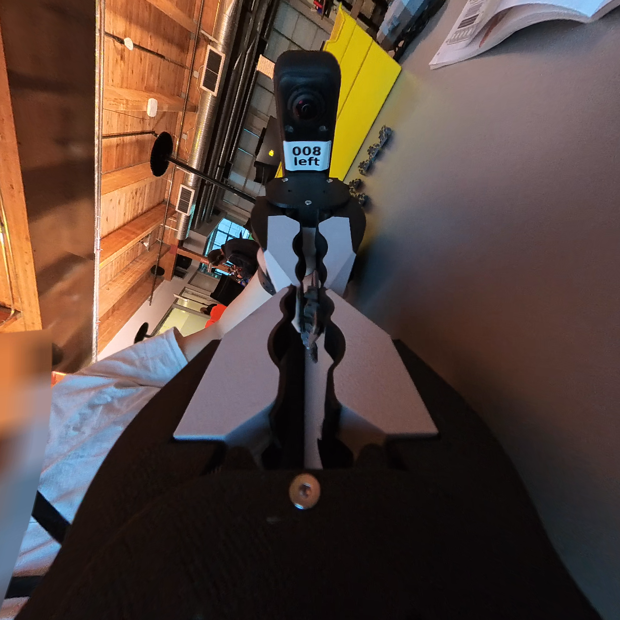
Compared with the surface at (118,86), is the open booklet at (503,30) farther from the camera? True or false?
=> False.
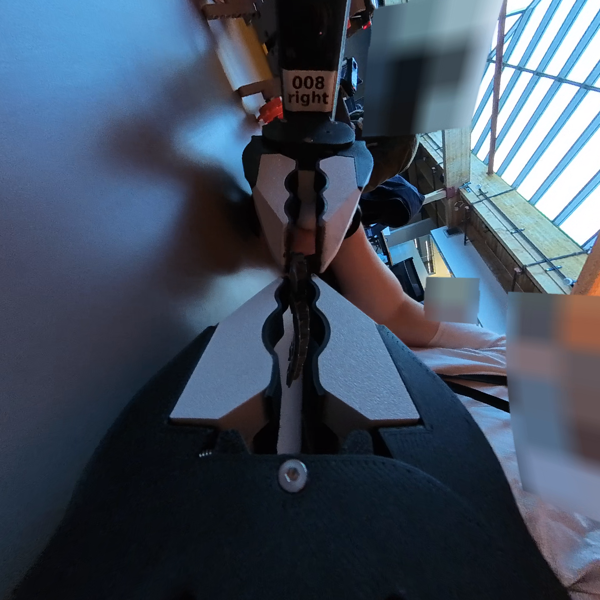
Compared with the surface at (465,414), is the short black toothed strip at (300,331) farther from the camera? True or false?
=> True.
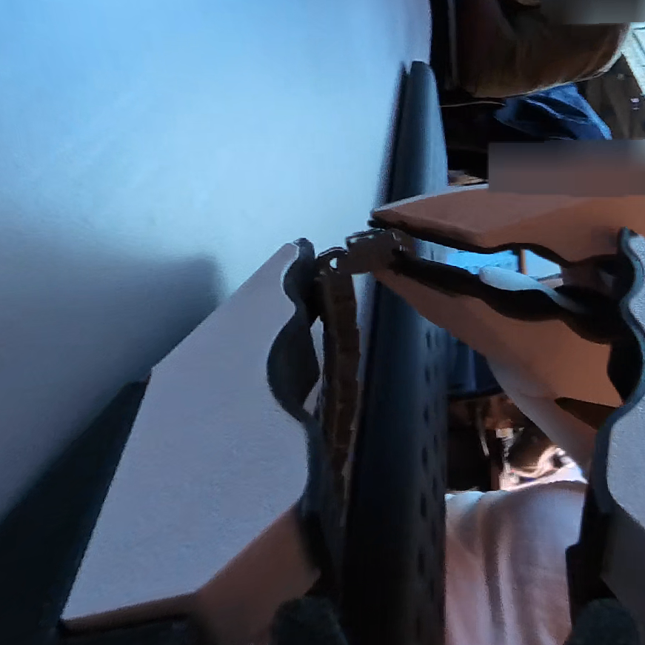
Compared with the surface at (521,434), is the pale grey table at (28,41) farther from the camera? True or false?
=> False.
